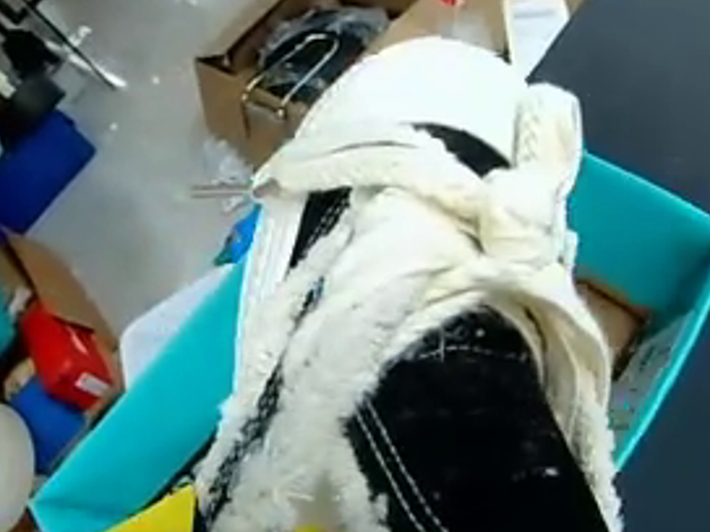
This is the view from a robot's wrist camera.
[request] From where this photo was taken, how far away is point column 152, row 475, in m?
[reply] 0.32
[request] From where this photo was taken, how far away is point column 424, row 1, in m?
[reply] 1.22
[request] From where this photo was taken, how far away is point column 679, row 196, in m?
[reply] 0.38
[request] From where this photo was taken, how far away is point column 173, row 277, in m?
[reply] 1.53
